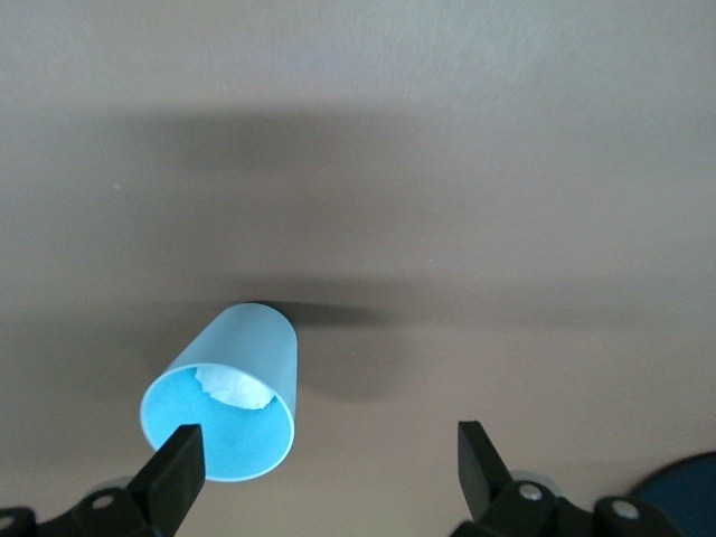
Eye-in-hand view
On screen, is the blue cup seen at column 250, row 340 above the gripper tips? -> yes
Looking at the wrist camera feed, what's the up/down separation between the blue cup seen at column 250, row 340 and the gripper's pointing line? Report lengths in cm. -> up: 1.7 cm
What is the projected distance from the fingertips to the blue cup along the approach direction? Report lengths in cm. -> roughly 6.1 cm
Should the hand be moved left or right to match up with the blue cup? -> left
